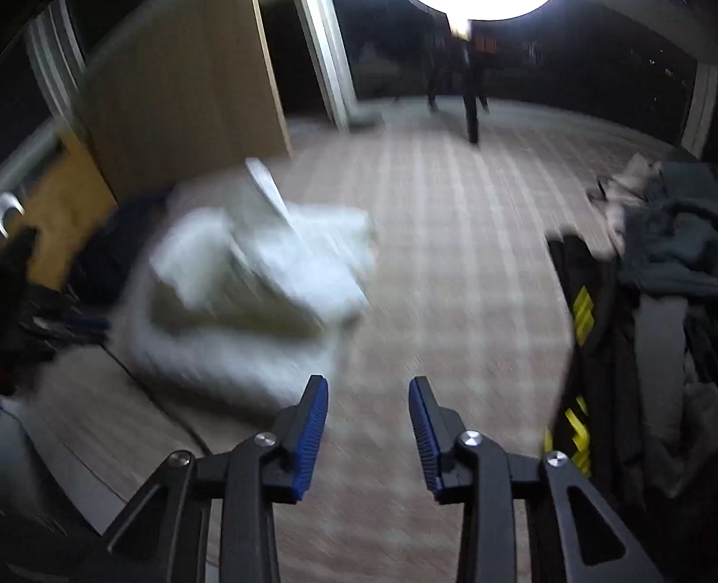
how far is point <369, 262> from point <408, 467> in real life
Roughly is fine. The actual distance between point <408, 467> and point <369, 262> is close to 8 in.
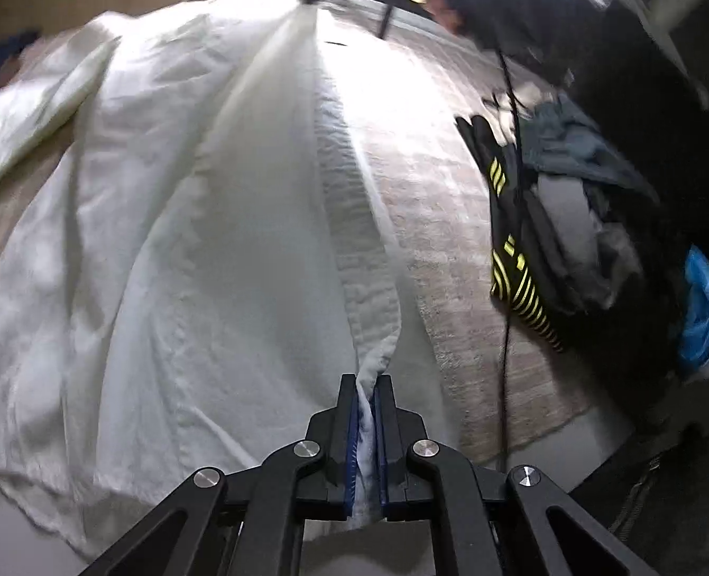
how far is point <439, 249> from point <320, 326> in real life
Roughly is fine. The actual distance between point <320, 326> and point <439, 249> is close to 5 in.
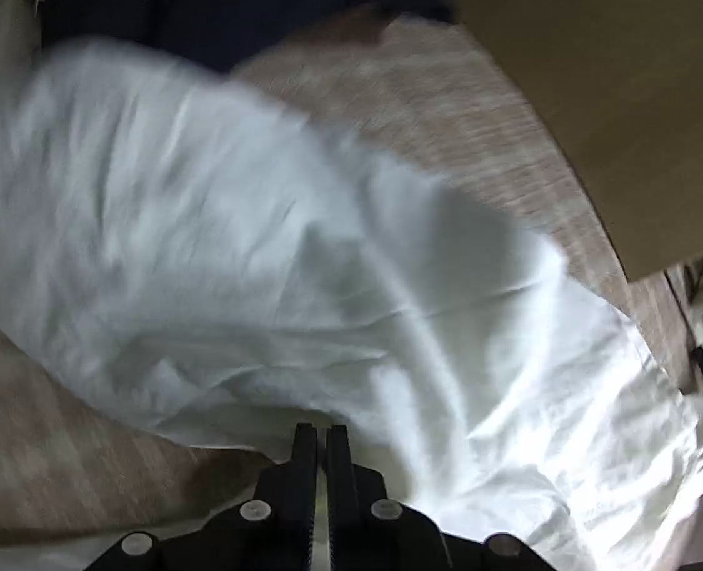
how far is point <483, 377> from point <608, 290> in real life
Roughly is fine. The actual distance between point <608, 290> and point <483, 377> is close to 5 in.
